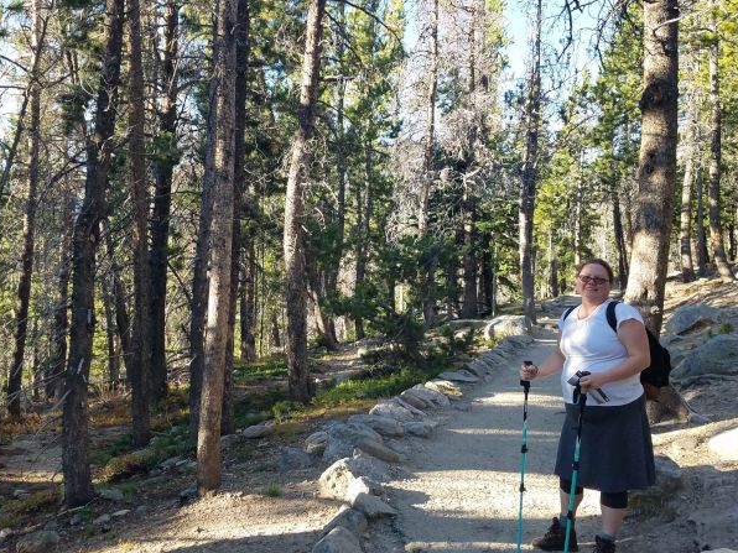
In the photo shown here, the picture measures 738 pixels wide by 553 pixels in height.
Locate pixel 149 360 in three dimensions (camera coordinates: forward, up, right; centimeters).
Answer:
(1262, -167, -435)

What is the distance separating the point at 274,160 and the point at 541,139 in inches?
392

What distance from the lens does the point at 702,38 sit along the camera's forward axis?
19576 millimetres

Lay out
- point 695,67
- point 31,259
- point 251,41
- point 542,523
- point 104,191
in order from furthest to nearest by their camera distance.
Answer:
point 695,67, point 31,259, point 251,41, point 104,191, point 542,523

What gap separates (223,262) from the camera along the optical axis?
664 centimetres

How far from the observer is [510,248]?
116 ft

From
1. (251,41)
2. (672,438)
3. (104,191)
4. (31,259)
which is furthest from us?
(31,259)

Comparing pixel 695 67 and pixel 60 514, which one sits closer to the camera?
pixel 60 514

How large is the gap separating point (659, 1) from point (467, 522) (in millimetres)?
5998

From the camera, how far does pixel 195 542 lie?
577 cm

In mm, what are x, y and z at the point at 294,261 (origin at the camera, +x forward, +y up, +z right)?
(11211, 257, -1301)

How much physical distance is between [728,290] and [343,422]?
16.5 m

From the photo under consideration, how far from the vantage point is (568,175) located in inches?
1509

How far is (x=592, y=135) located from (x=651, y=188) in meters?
27.7

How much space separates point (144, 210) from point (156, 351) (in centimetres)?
512

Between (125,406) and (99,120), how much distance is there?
9838mm

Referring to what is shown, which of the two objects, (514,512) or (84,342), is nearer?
(514,512)

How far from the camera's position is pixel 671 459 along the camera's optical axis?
5789 mm

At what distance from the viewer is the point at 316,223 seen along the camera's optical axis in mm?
17663

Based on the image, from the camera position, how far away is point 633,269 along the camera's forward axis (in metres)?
7.65

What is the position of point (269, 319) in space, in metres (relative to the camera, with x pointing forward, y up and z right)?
(45.46, -3.05, -7.03)

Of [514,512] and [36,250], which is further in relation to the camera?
[36,250]

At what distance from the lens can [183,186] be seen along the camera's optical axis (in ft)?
48.3
